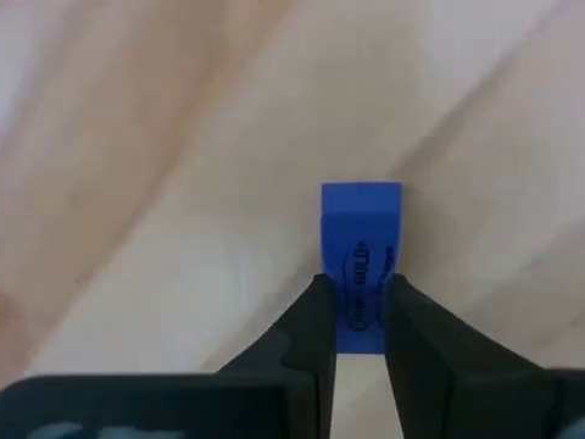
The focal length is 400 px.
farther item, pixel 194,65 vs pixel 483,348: Pixel 194,65
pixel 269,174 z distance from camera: 110 mm
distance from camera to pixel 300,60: 98 mm
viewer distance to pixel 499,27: 90 mm
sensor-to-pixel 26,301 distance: 134 mm
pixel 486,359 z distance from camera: 59 mm
